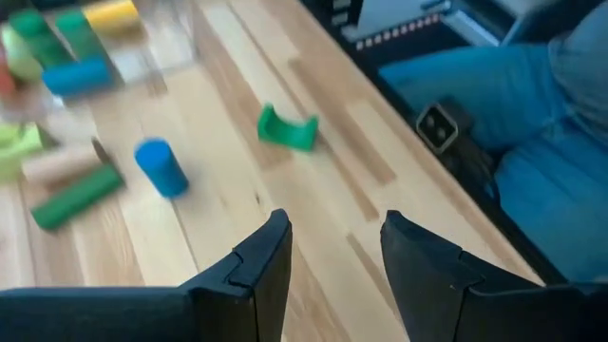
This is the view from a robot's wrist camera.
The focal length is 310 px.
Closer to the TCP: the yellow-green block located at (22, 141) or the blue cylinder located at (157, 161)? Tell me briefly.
It would be the blue cylinder.
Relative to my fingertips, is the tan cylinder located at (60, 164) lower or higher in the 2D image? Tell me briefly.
The tan cylinder located at (60, 164) is higher in the 2D image.
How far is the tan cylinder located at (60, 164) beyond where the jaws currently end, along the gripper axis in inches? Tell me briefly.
6.9 inches along the approach axis.
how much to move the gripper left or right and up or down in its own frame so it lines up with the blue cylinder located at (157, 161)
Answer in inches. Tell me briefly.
Shift 5.3 inches left and 0.9 inches down.
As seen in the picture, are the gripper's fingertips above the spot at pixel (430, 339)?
Yes.
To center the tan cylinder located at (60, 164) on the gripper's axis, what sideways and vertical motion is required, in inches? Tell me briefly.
It's 9.6 inches left and 1.4 inches down.
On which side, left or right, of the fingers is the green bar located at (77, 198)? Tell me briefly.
Confirmed: left.
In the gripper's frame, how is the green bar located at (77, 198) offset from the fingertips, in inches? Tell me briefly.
It's 8.8 inches left, 2.4 inches down and 6.3 inches forward.
